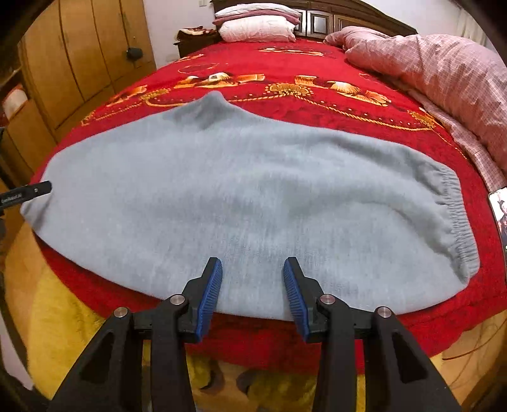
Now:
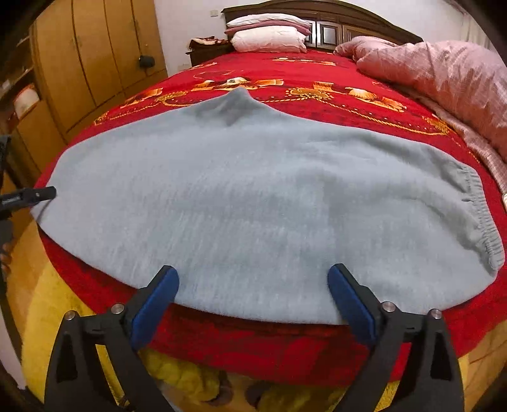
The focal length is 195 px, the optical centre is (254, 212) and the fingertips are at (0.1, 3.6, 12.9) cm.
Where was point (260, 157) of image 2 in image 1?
[230, 162]
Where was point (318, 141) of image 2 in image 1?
[286, 145]
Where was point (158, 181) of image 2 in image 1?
[140, 185]
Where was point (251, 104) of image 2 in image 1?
[225, 108]
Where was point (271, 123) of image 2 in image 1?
[243, 127]
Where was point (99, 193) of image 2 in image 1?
[88, 198]
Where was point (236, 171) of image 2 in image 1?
[206, 176]
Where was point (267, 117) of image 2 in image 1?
[240, 121]
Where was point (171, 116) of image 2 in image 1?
[153, 119]
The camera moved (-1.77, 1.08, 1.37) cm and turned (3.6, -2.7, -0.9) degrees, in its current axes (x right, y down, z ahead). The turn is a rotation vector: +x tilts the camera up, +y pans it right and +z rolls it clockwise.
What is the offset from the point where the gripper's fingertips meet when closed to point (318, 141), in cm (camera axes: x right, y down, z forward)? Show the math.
In image 1: (286, 145)
Lens distortion: too large to triangulate
Depth by eye ≈ 15.5 cm
Right of the camera ≈ 5.6 cm
Down from the camera ≈ -6.1 cm
Offset = (right, down, depth) − fingertips = (5.6, -6.1, 15.5) − (0.1, 3.6, 12.9) = (5.5, -9.7, 2.6) cm
Between the fingers? no
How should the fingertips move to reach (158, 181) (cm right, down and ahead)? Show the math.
In image 1: (140, 185)
Lens distortion: large, but it has little effect on this depth
With the camera's turn undone = (140, 185) rotated by (-3.6, 2.7, 0.9) degrees = (153, 196)
Disparity in y = 196 − 181 = 15 px
Pixels from centre = 196 − 212 = -16 px
Depth = (focal length × move down − pixels from centre × move ahead) ÷ disparity = (195 × 1.08 − (-16) × 1.37) ÷ 15 = (210.6 − (-21.92)) ÷ 15 = 232.52 ÷ 15 = 15.5 cm
Right of the camera ≈ -8.4 cm
Down from the camera ≈ -2.7 cm
Offset = (right, down, depth) − fingertips = (-8.4, -2.7, 15.5) − (0.1, 3.6, 12.9) = (-8.5, -6.3, 2.6) cm
Between the fingers? no
